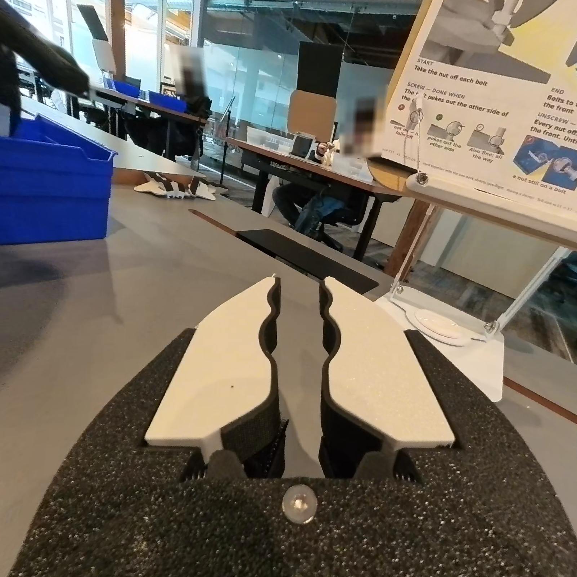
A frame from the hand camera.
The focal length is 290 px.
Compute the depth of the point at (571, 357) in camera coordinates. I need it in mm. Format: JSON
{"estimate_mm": 2100}

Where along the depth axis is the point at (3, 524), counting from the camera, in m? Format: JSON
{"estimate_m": 0.12}

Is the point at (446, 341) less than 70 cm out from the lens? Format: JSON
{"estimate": true}

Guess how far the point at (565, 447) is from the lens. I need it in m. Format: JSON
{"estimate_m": 0.24}

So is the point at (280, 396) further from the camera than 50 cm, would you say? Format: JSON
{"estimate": false}

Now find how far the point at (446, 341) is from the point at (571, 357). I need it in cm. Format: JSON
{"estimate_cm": 268}

